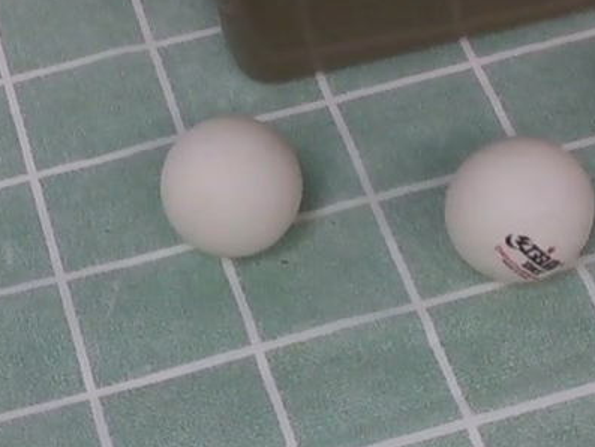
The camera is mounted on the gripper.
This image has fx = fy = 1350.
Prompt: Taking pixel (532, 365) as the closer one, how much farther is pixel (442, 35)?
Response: ~61 mm.

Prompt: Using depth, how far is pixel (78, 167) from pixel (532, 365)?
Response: ~148 mm.

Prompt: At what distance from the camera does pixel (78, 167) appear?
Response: ~414 mm.

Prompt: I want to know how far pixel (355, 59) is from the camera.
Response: ~433 mm.

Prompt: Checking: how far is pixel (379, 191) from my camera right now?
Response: ~410 mm.

